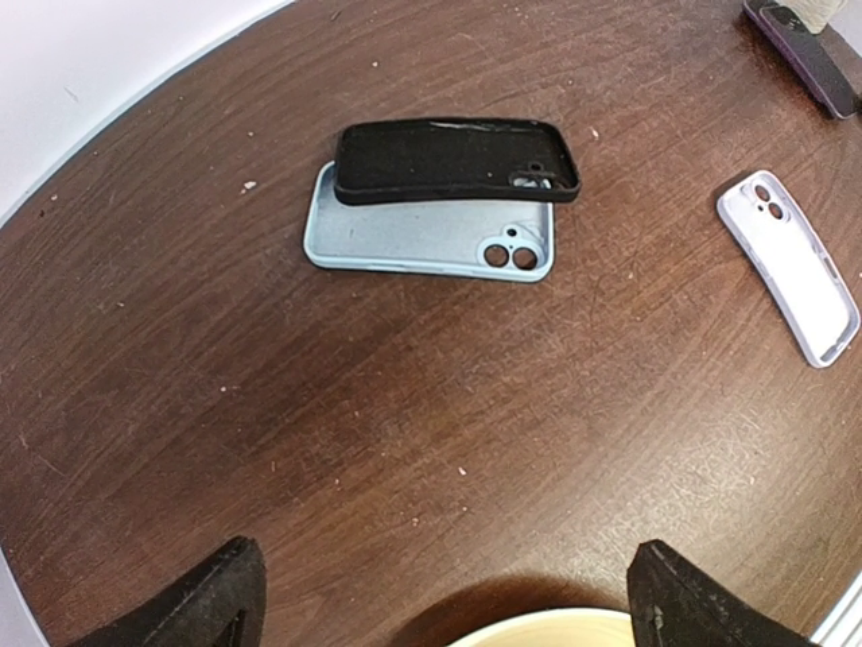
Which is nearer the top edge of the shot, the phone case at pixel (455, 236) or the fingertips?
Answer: the phone case at pixel (455, 236)
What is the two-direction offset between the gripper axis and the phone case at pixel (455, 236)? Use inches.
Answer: 0.2 right, 1.2 up
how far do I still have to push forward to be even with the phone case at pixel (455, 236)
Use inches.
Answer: 8.3
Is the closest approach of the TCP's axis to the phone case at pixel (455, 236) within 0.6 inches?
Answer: no
